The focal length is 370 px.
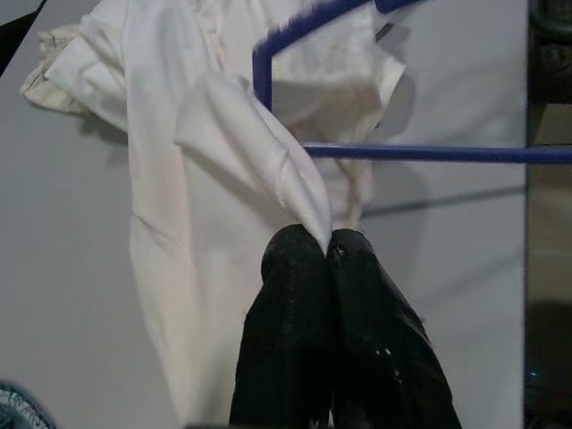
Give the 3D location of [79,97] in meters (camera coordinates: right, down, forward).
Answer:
(-0.191, -0.109, 0.333)

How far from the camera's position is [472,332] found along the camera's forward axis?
7.18 inches

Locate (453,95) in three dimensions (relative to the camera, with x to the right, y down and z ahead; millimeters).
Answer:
(107, -78, 234)

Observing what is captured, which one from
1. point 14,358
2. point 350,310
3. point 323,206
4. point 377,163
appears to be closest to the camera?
point 350,310

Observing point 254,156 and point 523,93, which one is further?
point 523,93

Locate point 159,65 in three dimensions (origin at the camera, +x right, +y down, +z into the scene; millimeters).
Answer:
(-87, -102, 246)

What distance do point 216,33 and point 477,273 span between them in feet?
0.719

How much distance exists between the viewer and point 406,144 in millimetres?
234

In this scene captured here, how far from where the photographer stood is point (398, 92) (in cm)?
25.1

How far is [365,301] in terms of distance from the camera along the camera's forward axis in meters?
0.063

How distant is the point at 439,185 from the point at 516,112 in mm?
63

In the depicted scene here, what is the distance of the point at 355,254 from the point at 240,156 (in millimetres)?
57

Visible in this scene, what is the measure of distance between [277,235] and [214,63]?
0.616 ft

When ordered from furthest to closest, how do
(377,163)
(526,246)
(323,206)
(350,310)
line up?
(377,163), (526,246), (323,206), (350,310)

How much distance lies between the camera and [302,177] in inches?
3.78

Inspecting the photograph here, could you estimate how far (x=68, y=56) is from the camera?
0.325m

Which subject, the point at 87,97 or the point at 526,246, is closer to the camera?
the point at 526,246

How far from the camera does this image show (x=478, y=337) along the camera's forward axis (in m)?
0.181

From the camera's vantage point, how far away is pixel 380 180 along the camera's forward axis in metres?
0.232

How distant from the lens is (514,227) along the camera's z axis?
0.192 metres

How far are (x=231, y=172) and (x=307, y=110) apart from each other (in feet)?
0.389

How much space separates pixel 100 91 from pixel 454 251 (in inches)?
12.11

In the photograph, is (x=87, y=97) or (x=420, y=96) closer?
(x=420, y=96)
